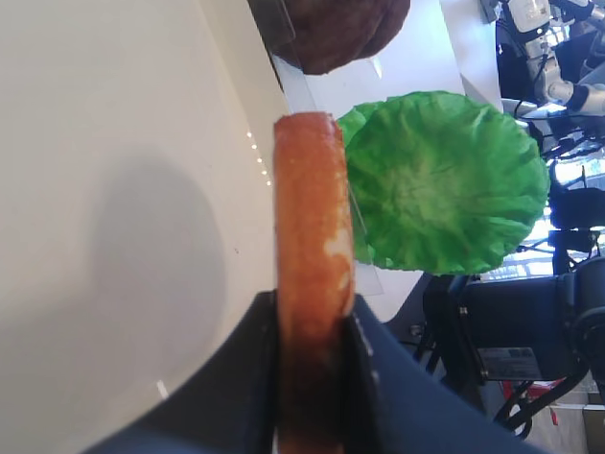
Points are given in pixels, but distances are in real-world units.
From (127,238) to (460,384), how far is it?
1.234 ft

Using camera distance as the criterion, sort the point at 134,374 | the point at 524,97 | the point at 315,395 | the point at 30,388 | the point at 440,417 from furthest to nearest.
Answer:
the point at 524,97
the point at 134,374
the point at 30,388
the point at 315,395
the point at 440,417

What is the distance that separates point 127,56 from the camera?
205mm

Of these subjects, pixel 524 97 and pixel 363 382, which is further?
pixel 524 97

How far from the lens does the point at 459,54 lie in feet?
2.93

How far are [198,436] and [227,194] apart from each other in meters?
0.19

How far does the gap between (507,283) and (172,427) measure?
45.9 cm

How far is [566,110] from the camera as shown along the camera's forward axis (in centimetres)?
135.3

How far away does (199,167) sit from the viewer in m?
0.23

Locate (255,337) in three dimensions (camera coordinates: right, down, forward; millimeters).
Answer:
(-9, 22, 94)

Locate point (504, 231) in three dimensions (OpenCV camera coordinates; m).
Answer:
(0.118, 0.003, 0.276)

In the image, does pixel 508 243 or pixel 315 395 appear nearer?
pixel 315 395

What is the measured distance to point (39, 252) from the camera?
0.17 metres

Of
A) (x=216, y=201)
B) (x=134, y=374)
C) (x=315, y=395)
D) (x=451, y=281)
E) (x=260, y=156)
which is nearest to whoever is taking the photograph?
(x=315, y=395)

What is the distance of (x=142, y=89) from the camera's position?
0.686 ft

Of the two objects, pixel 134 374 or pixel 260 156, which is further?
pixel 260 156

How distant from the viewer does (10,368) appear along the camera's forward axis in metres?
0.15

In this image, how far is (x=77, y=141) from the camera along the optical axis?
0.597 feet

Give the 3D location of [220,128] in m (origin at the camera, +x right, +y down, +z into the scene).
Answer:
(-0.043, -0.052, 0.245)

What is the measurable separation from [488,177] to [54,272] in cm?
22.2

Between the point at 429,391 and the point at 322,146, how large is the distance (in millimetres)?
53

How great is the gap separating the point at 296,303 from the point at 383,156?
21.3 cm

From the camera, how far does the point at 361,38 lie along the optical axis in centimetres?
24.4
